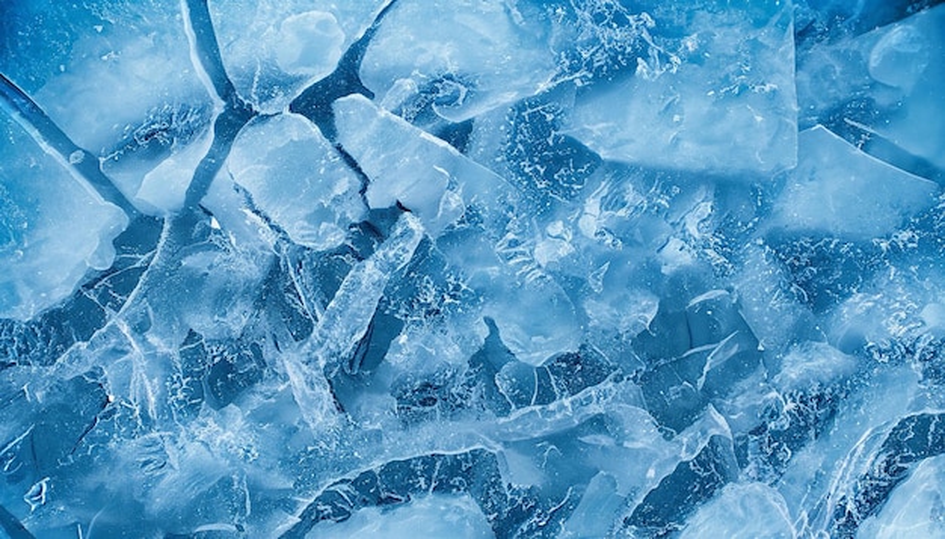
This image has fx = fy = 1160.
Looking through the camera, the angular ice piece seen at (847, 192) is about 1.26 metres away.
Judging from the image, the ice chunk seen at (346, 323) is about 0.24 metres long.
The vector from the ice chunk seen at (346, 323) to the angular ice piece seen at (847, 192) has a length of 0.56 metres.
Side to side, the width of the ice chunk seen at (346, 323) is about 0.05 metres.
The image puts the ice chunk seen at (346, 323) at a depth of 1.24 metres.
